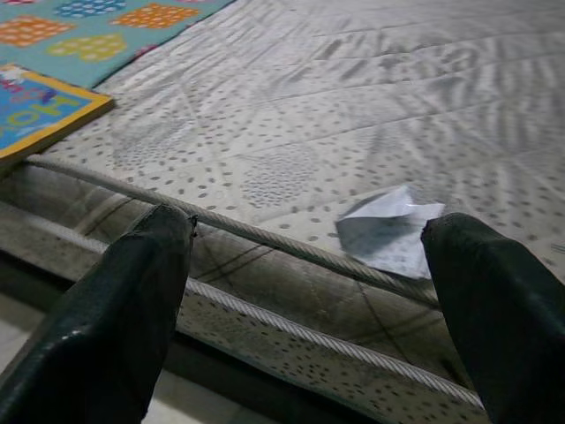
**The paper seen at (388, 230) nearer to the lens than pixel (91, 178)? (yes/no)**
Yes

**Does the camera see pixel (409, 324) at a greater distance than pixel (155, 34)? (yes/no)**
No

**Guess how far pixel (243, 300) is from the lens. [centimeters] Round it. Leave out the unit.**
33

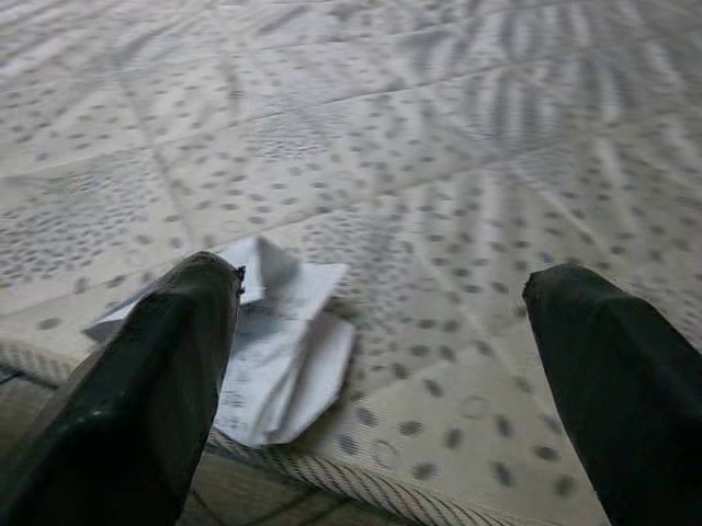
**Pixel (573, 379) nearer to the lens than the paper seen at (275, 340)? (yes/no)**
Yes

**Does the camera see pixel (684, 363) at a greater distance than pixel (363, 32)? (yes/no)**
No

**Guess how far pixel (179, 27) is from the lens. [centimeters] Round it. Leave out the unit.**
39

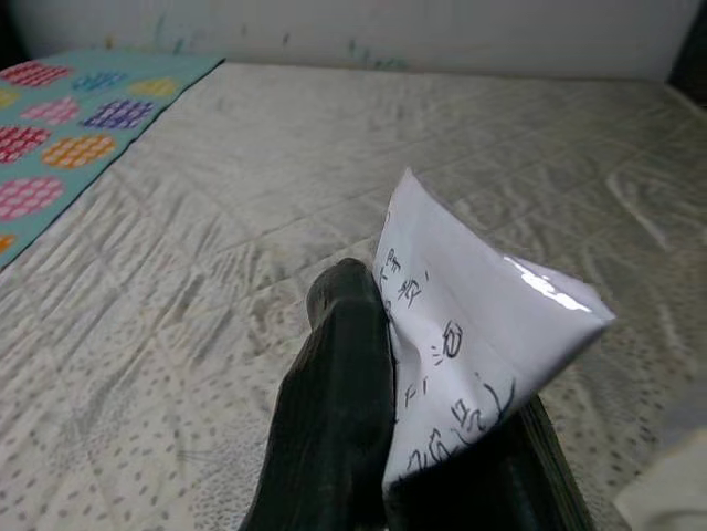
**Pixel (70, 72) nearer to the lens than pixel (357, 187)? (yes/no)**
No

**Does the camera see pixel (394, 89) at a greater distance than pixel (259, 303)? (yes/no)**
Yes

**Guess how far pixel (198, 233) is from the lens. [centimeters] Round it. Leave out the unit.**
67

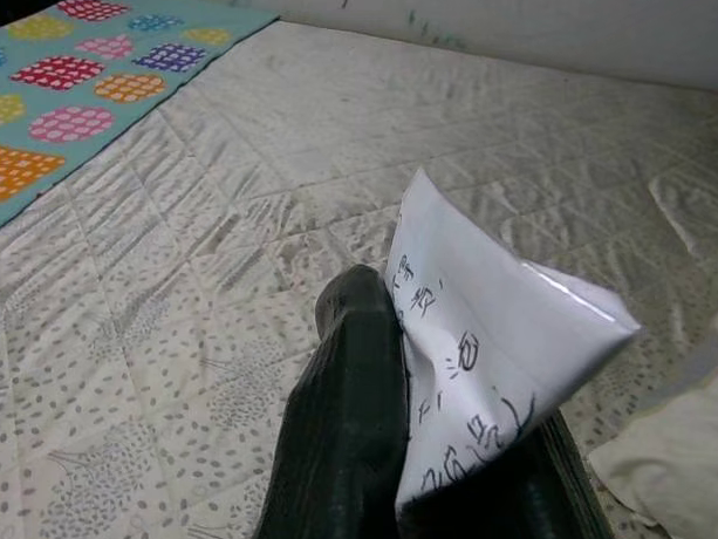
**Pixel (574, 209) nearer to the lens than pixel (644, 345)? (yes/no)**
No

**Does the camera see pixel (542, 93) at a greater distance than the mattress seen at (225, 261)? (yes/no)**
Yes

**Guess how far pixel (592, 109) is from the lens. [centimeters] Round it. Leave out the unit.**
107

